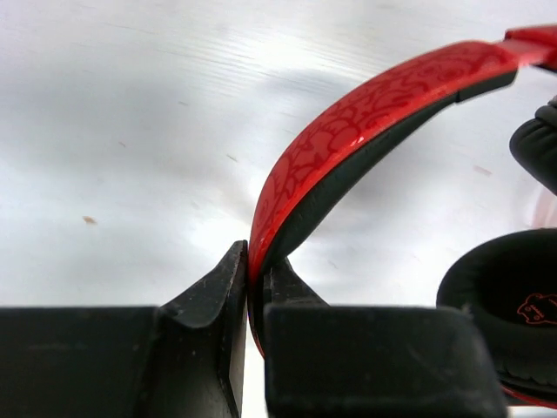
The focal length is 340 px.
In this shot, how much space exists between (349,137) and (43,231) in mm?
240

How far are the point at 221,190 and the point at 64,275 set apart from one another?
5.25 inches

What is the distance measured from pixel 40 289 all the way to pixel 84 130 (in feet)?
0.404

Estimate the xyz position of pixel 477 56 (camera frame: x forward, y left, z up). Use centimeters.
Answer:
(8.6, -5.3, 4.0)

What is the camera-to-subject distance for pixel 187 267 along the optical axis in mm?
277

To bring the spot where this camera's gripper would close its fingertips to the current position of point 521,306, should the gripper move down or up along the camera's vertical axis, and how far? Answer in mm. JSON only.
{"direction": "down", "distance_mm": 24}

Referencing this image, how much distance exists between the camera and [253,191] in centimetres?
27.6

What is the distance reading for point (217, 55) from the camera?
244 mm

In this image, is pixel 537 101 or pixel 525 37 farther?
pixel 537 101

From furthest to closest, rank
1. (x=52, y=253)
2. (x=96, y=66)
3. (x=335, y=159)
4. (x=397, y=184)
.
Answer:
(x=397, y=184) → (x=52, y=253) → (x=96, y=66) → (x=335, y=159)

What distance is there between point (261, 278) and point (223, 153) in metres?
0.168

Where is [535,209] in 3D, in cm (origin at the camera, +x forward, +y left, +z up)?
(36.4, -28.4, 0.3)

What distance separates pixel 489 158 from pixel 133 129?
32.3 cm

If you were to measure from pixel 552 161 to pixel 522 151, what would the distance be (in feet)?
0.038

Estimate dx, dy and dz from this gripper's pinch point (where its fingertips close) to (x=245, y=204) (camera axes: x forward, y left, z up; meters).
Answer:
(0.128, 0.016, 0.023)

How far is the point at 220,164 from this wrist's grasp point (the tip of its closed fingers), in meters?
0.131

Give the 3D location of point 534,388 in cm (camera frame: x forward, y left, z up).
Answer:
(13.3, -10.4, -6.9)

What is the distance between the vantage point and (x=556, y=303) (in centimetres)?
14.1

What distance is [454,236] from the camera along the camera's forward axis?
0.343m

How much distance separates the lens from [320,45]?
0.857 ft

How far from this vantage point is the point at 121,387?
1.26 inches

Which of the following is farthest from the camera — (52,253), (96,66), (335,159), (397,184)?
(397,184)

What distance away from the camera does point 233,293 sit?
0.089 metres

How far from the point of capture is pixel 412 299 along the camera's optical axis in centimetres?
34.9

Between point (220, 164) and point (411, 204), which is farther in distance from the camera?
point (411, 204)

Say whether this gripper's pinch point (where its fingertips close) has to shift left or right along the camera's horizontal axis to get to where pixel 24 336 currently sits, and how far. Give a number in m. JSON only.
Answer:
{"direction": "left", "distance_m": 0.018}
